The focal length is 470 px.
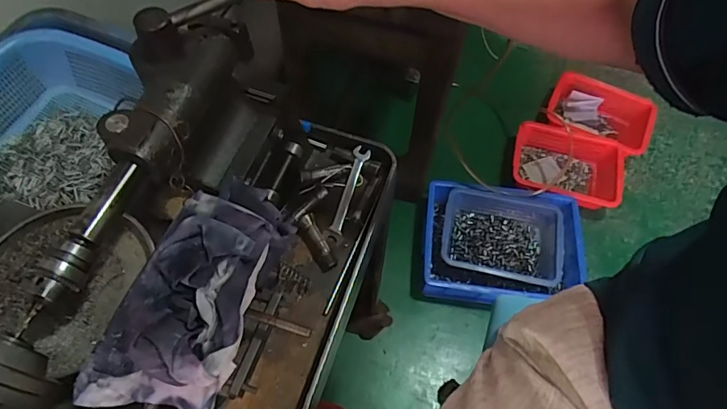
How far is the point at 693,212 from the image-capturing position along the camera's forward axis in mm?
1394

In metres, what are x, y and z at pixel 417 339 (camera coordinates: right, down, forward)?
(0.141, 0.349, 1.206)

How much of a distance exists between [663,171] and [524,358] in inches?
54.72

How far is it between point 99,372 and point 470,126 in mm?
1375

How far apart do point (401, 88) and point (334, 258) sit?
109.2 cm

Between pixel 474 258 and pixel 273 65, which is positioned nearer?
pixel 474 258

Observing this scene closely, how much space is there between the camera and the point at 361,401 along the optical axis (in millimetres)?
1124

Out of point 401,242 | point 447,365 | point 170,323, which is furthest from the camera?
point 401,242

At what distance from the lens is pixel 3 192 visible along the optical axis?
22.01 inches

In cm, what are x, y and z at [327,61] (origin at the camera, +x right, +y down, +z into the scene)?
(-11.3, -45.3, 147.5)

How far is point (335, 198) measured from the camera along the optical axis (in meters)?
0.648

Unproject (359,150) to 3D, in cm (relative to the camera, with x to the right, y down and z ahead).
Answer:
(-0.6, -7.5, 65.0)

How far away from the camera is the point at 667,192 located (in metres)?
1.440

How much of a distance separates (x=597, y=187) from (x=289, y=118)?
1.096 meters

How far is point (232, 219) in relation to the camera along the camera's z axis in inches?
14.26

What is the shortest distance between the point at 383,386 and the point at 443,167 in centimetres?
59.9

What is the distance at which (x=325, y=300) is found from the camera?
0.572m

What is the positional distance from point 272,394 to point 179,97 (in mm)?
327

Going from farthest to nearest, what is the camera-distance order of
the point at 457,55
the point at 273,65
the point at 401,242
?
the point at 273,65 > the point at 401,242 > the point at 457,55

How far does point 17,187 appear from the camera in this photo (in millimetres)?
561

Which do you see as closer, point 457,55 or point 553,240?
point 457,55

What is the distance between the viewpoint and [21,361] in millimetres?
296
